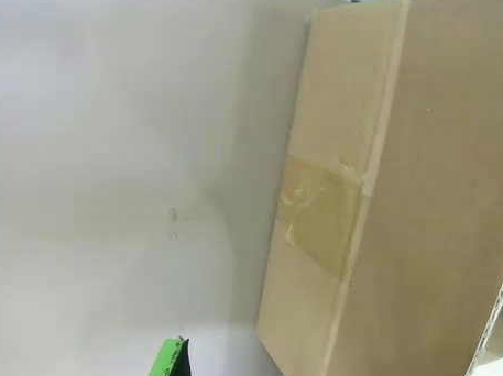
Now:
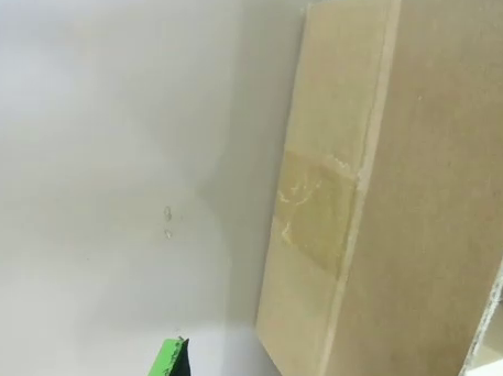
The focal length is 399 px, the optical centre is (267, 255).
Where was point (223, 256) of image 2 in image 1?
[227, 257]
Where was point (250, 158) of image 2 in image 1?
[254, 161]
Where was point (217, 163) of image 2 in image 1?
[222, 165]
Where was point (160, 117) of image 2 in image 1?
[167, 119]
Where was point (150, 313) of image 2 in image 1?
[153, 313]
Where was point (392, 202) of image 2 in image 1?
[399, 207]
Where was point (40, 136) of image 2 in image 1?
[47, 136]
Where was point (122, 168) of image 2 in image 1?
[129, 169]
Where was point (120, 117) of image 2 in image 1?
[128, 118]
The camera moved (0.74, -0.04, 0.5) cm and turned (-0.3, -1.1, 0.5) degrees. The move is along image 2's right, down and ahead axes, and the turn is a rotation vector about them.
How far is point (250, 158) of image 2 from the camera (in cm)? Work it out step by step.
In image 1: (254, 161)
Lens distortion: small
Without the rotation = (254, 161) rotated by (0.3, 1.1, -0.5) degrees = (261, 159)
Parallax in x = 261 - 250 = 11 px
Pixels from centre = 261 - 267 = -6 px
Depth = (focal length * move right - pixels from centre * move ahead) / parallax = (399 * 0.74 - (-6) * 0.5) / 11 = (295.26 - (-3)) / 11 = 298.26 / 11 = 27.1 cm
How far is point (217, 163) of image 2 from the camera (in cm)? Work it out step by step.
In image 1: (222, 165)
Lens distortion: small
Without the rotation = (222, 165) rotated by (0.3, 1.1, -0.5) degrees = (229, 163)
Parallax in x = 229 - 217 = 12 px
Pixels from centre = 229 - 267 = -38 px
Depth = (focal length * move right - pixels from centre * move ahead) / parallax = (399 * 0.74 - (-38) * 0.5) / 12 = (295.26 - (-19)) / 12 = 314.26 / 12 = 26.2 cm
